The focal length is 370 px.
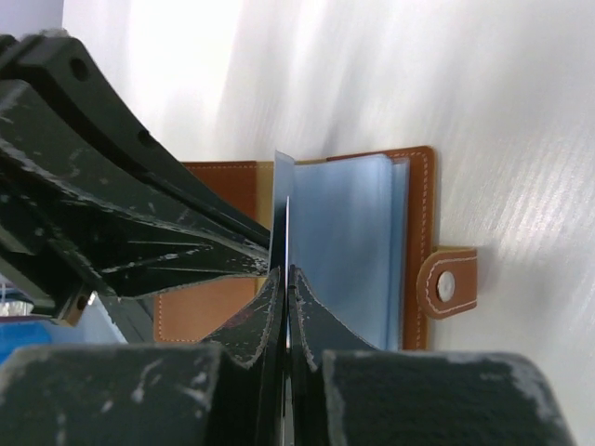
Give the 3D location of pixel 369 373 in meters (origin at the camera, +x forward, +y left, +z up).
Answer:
(0.032, -0.006, -0.013)

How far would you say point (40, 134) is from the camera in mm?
110

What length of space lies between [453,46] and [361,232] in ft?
0.273

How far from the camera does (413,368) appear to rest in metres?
0.033

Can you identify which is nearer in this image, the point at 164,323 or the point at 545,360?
the point at 545,360

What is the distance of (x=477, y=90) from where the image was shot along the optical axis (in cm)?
13.8

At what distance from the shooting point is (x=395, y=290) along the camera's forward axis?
0.152m

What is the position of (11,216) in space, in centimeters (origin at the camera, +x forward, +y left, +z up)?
(11.8, 9.4, 0.3)

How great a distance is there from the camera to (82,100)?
0.124 metres

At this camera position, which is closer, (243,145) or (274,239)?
(274,239)

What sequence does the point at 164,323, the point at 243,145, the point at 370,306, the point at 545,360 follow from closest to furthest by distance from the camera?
1. the point at 545,360
2. the point at 370,306
3. the point at 164,323
4. the point at 243,145

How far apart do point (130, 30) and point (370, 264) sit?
0.368 m

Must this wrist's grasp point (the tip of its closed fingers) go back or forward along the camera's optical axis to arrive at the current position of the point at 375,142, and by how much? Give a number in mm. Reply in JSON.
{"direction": "forward", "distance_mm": 21}

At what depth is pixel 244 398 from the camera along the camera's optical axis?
0.043m

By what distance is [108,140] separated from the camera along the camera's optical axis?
13.0 cm

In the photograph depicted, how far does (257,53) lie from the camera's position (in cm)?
22.9

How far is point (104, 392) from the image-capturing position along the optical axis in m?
0.031

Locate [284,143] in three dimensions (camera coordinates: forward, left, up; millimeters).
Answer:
(213, 8, 48)

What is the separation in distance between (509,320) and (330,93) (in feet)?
0.433

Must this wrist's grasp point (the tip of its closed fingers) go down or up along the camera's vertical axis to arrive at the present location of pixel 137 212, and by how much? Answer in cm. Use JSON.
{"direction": "up", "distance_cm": 2.5}

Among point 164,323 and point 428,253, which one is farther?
point 164,323

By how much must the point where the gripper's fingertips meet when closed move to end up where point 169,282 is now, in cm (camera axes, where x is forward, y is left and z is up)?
(1.8, 5.5, -0.6)

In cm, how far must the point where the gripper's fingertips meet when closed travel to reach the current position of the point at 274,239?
1.6

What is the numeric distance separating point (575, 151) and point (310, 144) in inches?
4.67

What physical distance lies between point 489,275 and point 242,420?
122 millimetres

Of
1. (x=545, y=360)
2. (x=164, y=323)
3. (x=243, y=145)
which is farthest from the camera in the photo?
(x=243, y=145)

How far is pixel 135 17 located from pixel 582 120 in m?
0.395
